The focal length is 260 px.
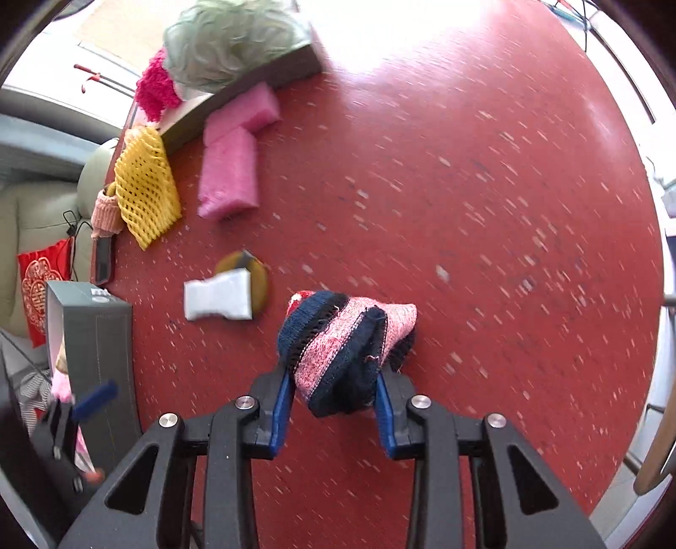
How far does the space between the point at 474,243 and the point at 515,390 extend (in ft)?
0.30

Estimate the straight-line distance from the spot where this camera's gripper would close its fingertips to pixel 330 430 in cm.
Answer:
6.5

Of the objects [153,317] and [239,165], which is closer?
[239,165]

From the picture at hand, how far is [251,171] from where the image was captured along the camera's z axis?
0.551 feet

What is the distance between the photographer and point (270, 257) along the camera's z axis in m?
0.17

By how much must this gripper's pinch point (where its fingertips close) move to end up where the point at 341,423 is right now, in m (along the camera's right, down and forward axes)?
(0.006, 0.052, 0.025)

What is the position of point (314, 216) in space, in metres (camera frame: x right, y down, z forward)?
(-0.011, -0.047, 0.164)

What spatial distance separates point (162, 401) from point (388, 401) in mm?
264

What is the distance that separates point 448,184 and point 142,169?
0.29 meters

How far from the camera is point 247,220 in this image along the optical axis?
0.18m

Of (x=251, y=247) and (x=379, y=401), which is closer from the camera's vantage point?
(x=379, y=401)

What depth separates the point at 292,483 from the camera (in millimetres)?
165

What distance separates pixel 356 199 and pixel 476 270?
0.08m

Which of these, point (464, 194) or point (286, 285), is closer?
point (464, 194)

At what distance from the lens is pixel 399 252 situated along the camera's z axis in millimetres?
146

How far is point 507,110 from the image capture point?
118mm

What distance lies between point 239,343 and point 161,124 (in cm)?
30.1

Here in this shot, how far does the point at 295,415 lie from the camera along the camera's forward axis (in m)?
0.17

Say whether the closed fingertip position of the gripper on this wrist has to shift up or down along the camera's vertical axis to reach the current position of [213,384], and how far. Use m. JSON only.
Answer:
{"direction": "down", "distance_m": 0.045}

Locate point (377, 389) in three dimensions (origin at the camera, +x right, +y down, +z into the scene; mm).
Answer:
(17, 37, 89)

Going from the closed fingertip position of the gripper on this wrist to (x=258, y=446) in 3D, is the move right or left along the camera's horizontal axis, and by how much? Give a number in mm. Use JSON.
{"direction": "left", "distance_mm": 22}

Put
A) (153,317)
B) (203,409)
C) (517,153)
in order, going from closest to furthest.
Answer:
1. (517,153)
2. (203,409)
3. (153,317)

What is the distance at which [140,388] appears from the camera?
0.787ft

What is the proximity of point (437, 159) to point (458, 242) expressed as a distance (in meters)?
0.06

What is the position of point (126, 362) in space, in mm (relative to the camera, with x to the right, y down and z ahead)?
(-251, 90, 235)

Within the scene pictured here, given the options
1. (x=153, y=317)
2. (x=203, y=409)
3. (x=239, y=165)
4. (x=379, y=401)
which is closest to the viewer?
(x=379, y=401)

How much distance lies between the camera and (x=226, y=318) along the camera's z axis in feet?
0.61
